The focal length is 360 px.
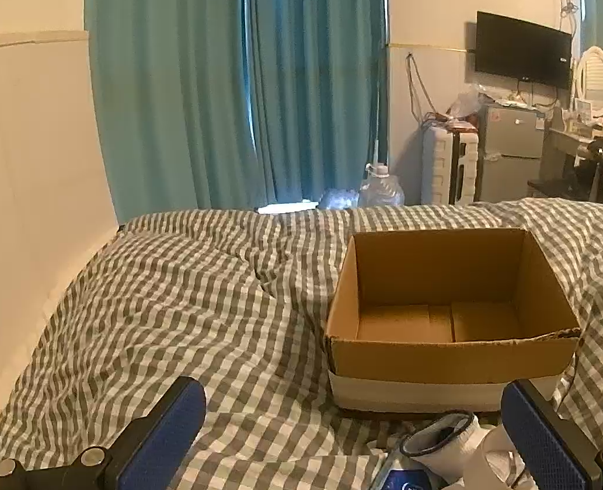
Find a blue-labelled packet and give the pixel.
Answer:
[405,486]

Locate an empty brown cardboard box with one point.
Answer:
(449, 314)

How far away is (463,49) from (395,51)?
38.3 cm

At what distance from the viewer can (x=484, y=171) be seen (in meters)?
1.593

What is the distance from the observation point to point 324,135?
1.939 meters

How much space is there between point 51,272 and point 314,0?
72.42 inches

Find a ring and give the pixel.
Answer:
[491,479]

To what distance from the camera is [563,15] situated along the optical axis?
134.6 cm

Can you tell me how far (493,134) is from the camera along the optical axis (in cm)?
149.3

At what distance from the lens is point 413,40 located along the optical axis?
1638 mm

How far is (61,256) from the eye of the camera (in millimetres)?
434

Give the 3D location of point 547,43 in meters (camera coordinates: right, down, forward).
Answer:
(1.307, -1.186, 1.417)

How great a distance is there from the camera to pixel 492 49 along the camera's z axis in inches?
60.05

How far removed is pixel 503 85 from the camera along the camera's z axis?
5.317 ft

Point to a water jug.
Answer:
[382, 188]

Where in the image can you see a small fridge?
[510, 153]

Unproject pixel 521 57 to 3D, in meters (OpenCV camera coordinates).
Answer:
(1.154, -1.076, 1.498)
